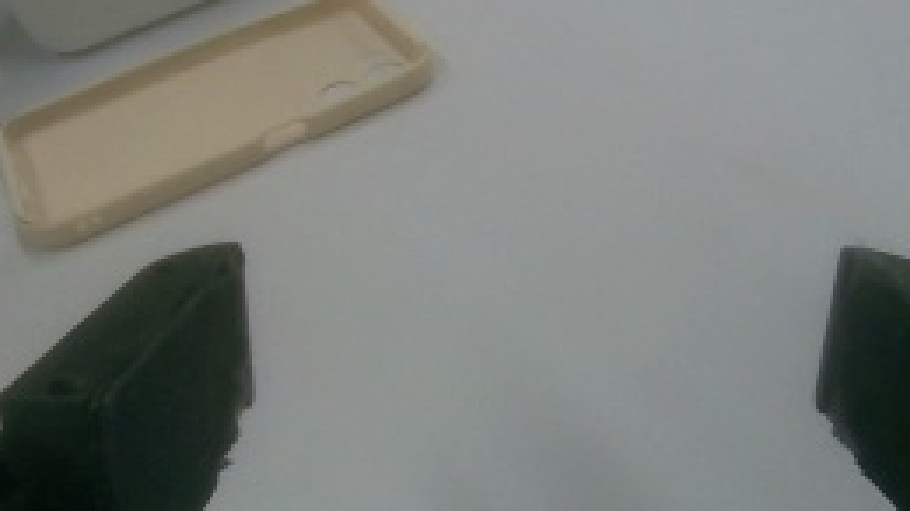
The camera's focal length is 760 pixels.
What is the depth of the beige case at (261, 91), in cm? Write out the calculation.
True span ≈ 16.6 cm
Opposite edges: (8, 193), (408, 33)
Apparent span = √((408 - 8)² + (193 - 33)²) = 431 px
Depth = focal length × true span / apparent span = 760 × 16.6 / 431 = 29.3 cm
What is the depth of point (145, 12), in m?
0.349
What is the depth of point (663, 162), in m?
0.265
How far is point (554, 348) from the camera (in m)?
0.218
